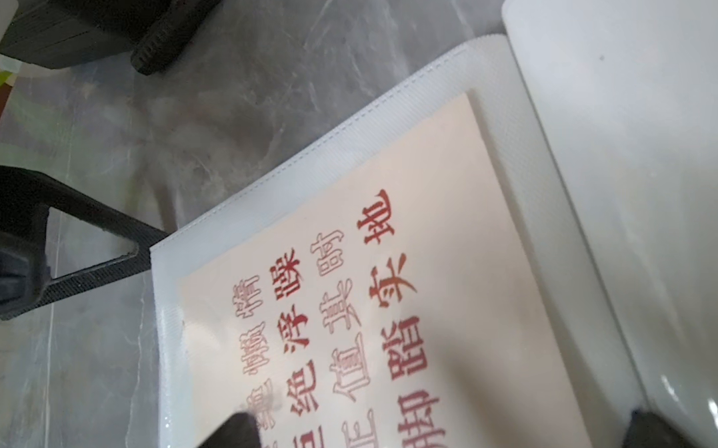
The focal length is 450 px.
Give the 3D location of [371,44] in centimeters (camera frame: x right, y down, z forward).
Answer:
(0.5, -5.2, 13.7)

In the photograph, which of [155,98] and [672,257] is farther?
[155,98]

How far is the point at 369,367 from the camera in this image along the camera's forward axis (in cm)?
11.5

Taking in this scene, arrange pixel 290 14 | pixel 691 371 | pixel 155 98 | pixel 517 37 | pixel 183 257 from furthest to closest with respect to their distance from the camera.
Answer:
pixel 155 98 > pixel 183 257 > pixel 290 14 > pixel 517 37 > pixel 691 371

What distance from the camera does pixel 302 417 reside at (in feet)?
0.421

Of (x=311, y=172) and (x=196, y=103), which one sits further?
(x=196, y=103)

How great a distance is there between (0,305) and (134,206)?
0.187ft

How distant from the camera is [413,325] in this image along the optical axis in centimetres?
10.7

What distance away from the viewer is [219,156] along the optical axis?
18.8 centimetres

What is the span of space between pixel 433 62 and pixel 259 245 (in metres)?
0.081

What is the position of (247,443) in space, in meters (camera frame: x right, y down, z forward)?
(-0.021, 0.040, 0.098)

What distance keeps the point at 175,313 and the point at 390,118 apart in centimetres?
11.5

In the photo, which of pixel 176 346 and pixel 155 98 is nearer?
pixel 176 346

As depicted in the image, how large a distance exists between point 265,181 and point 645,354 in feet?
0.414

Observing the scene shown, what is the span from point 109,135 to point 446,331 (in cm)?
22.9

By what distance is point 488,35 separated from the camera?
10.8 centimetres

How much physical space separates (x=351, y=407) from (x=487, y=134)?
0.233 ft

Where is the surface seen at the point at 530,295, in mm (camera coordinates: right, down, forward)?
(35, 14, 89)

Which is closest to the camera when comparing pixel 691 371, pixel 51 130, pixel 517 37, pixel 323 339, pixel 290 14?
pixel 691 371

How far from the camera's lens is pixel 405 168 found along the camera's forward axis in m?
0.119

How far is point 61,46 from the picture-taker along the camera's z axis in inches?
10.66

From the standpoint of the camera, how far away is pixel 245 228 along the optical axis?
16.7 cm

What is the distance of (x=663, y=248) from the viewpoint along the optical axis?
0.242 feet
